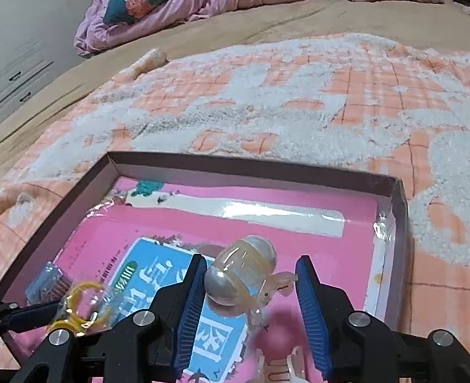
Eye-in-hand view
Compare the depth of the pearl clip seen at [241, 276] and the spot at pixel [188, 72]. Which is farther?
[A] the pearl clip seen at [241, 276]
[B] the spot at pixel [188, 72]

[B]

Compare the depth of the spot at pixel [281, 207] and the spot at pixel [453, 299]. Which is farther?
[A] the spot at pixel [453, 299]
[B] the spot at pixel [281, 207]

[B]

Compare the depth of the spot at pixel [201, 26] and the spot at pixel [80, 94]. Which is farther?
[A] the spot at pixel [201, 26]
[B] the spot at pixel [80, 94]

[A]

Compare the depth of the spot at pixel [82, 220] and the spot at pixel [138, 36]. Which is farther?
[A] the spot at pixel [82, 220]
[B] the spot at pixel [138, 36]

[B]

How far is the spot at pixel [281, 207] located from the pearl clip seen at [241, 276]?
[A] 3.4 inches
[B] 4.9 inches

[B]

